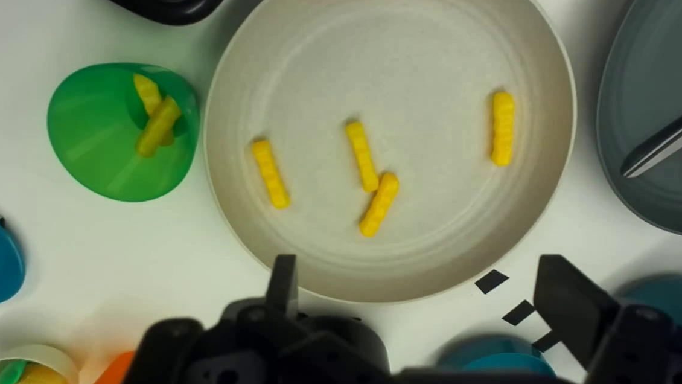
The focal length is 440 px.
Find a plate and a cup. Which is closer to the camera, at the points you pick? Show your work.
Plate: at (423, 73), depth ≈ 30.2 cm
Cup: at (100, 148), depth ≈ 27.3 cm
Depths: 27.3 < 30.2
Closer to the camera: cup
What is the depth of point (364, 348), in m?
0.371
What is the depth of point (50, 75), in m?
0.297
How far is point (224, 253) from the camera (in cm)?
36.7
